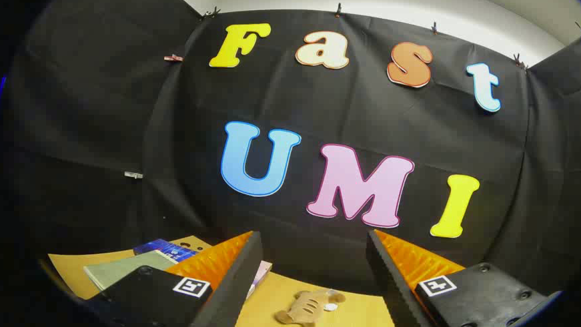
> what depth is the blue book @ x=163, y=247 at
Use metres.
It's about 0.666 metres away.
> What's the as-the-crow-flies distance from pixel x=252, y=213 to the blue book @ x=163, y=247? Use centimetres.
That's roughly 40.7 centimetres.
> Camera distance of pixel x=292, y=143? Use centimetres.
Its depth is about 84.0 centimetres.
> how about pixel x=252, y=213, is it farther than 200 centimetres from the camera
No
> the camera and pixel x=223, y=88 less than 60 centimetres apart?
No
